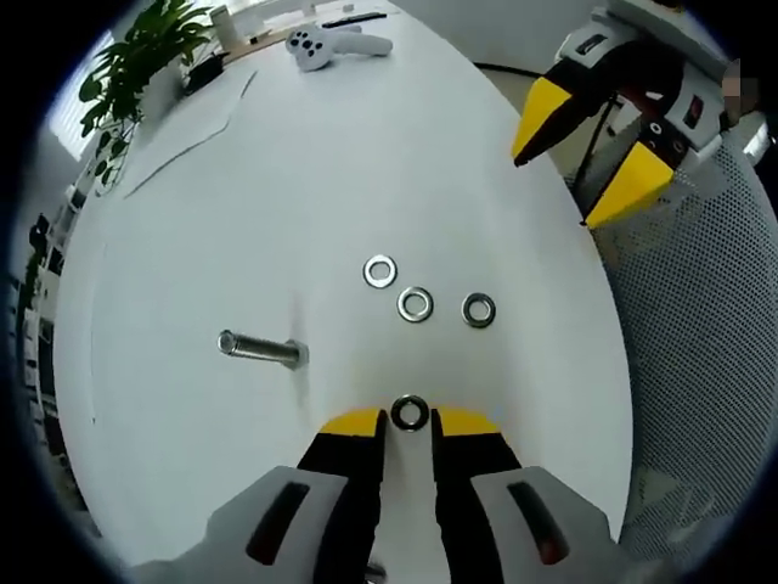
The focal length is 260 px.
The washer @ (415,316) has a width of 1.9 cm.
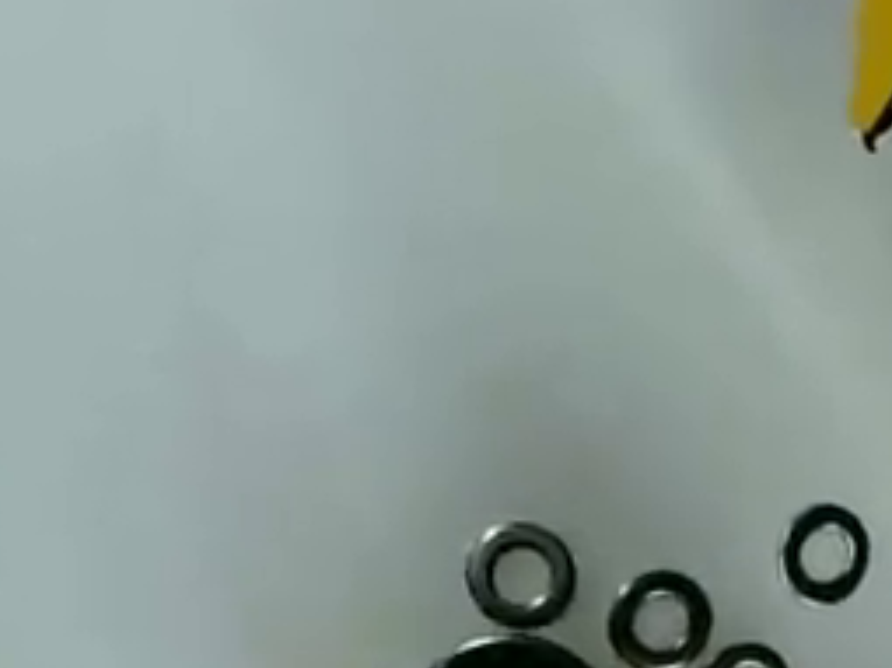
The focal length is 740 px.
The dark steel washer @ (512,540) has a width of 2.0 cm.
